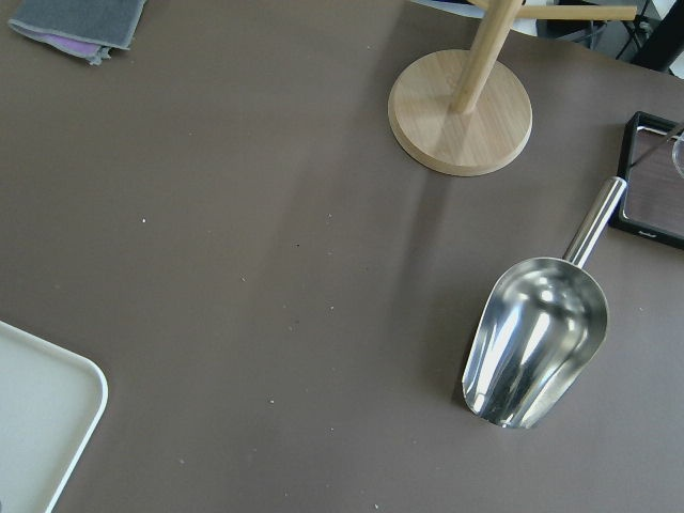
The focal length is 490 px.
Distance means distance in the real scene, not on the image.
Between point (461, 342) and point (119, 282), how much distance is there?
31.5 cm

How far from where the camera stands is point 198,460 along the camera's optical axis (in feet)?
1.322

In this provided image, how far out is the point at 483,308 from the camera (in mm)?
454

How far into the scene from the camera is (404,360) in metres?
0.435

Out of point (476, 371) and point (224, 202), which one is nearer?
point (476, 371)

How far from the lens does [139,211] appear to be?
18.78 inches

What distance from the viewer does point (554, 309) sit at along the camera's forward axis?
1.405 ft

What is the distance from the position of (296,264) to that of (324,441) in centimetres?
15.8

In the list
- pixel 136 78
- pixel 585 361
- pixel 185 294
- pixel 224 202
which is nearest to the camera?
pixel 585 361

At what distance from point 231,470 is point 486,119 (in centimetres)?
41.0

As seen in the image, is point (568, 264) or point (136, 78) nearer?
point (568, 264)

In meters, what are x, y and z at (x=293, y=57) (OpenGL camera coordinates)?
(-0.055, 0.218, -0.545)

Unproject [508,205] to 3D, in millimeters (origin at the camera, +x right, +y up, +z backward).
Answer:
(164, 49, -490)

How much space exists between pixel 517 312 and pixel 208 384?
0.273 m

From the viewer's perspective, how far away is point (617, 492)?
40.3cm

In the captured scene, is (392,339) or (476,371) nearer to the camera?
(476,371)

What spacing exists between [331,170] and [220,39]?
206 mm

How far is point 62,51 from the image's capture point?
1.763ft

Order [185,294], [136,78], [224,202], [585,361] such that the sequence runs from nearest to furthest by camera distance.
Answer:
[585,361]
[185,294]
[224,202]
[136,78]

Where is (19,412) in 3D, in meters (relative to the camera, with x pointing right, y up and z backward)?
(-0.270, -0.131, -0.410)

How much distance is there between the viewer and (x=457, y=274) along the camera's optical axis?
0.464m

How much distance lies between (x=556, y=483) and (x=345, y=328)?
0.704 ft

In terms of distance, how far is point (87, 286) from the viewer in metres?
0.450
